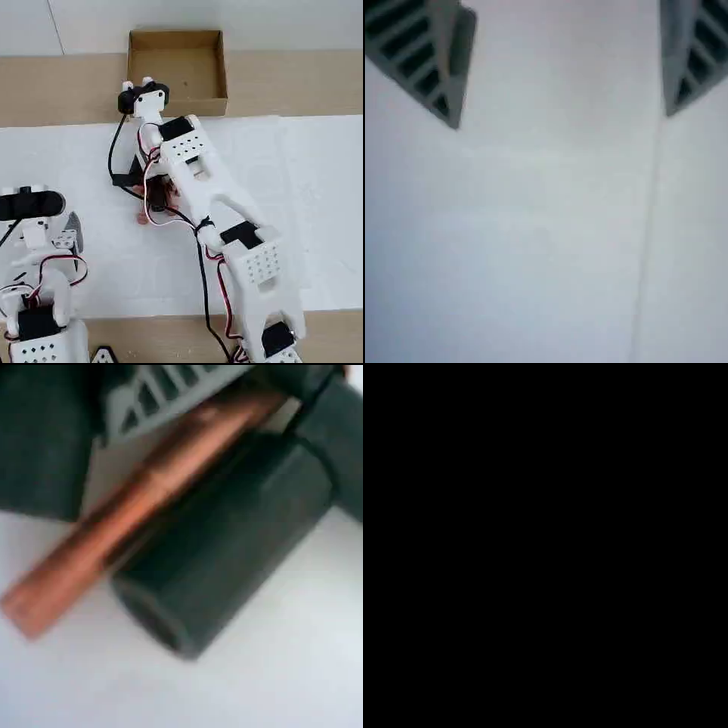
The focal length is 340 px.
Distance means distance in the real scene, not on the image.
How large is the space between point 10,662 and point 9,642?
11mm

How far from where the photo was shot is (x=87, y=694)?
17.7cm

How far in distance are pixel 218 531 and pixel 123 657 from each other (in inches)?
3.82

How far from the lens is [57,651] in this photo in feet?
0.57

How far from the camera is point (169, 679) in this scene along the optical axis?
170mm

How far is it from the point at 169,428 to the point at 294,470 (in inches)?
2.46

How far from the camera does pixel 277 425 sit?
0.460 ft

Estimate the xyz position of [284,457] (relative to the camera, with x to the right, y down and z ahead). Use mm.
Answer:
(33, -28, 107)

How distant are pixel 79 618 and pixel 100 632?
1.2 centimetres

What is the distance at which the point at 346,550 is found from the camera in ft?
0.49

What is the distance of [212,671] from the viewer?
6.56 inches

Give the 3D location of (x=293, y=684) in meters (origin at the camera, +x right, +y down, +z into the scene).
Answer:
(0.054, 0.066, 0.163)

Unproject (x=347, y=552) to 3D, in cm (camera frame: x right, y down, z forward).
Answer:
(7.3, 0.3, 14.8)

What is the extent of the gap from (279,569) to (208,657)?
0.05 meters

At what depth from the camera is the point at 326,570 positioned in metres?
0.15

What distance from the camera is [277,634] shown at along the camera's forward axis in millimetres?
159

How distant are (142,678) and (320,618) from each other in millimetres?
90

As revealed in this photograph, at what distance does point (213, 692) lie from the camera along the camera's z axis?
169mm
